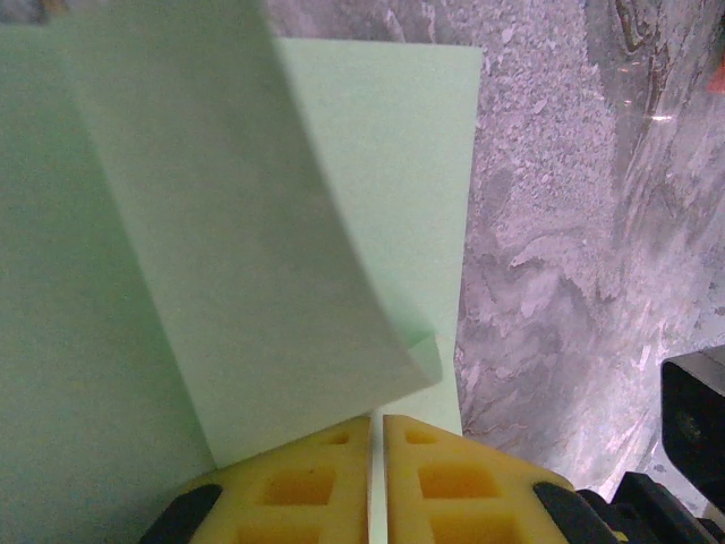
Tell which is farther away: the point at x=467, y=37 or the point at x=520, y=302. Tell me briefly.
The more distant is the point at x=520, y=302.

I need to know: is the point at x=579, y=240 nearer the camera than the point at x=363, y=315 is? (yes/no)
No.

Please report the distance between the lens and the point at x=555, y=203. Give it in inches. Tell me briefly.
Maybe 5.0 in.

What is the direct line distance between the point at x=555, y=203 and the point at x=465, y=34, in inches? Tell me briefly.
The distance is about 2.6 in.

How much distance separates the camera from the point at x=327, y=422, in inches? Tell me briefly.
Maybe 3.3 in.

What's the camera depth reading for the point at x=465, y=34, in inches? Tell me briefly.
Roughly 3.1 in.

